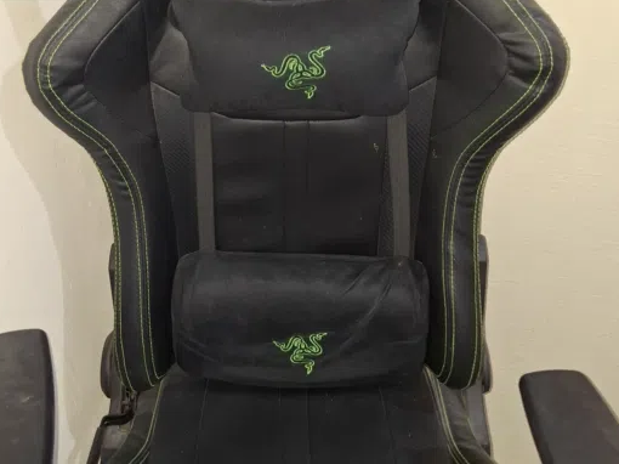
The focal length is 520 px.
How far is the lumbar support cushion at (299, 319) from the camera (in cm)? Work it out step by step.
Opposite edges: (171, 318), (428, 324)
Physical span ≈ 34.3 cm
Span in pixels = √((428 − 171)² + (324 − 318)²) = 257 px
Depth = focal length × physical span ÷ span in pixels = 520 × 34.3 ÷ 257 = 69.4 cm
